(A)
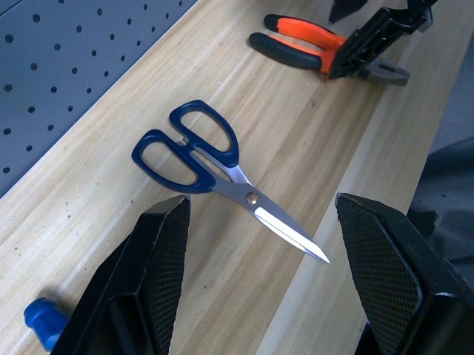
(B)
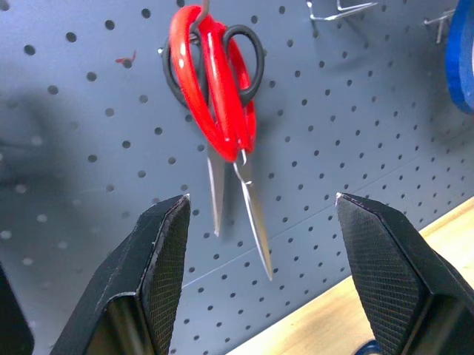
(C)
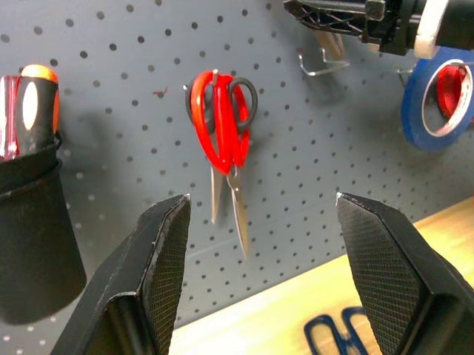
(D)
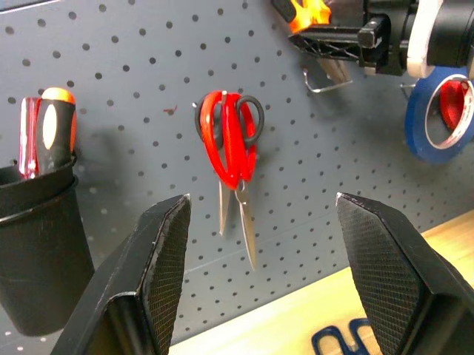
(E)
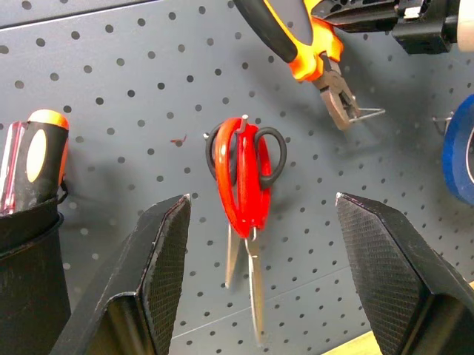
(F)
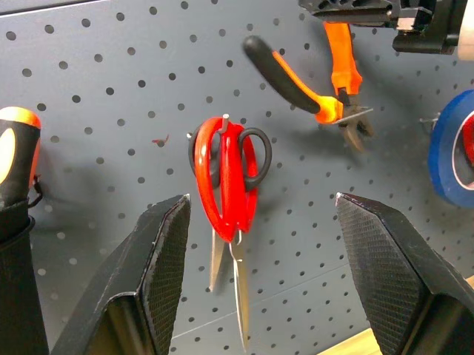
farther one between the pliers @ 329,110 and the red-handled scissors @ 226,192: pliers
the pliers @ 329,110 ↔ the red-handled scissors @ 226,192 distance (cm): 10.9
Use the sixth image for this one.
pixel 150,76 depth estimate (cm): 22.8
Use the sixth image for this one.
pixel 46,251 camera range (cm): 23.2
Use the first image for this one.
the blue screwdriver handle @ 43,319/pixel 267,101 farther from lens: pixel 267,101
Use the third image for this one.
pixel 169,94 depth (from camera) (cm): 27.2
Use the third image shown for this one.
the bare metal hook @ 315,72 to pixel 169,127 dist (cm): 16.3
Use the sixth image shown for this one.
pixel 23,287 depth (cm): 16.1
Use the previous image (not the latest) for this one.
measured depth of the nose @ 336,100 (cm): 23.1
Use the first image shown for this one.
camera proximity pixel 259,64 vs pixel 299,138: pixel 299,138
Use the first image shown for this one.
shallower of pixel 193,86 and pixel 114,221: pixel 114,221
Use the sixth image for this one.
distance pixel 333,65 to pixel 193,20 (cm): 13.0
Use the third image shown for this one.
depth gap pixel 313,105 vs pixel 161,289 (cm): 24.9
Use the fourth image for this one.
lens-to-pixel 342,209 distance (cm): 10.3
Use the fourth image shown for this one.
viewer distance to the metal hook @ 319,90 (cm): 31.8
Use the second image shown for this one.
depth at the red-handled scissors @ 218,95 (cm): 16.1
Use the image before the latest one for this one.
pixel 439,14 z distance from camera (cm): 16.7
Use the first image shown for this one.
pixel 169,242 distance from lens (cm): 8.0
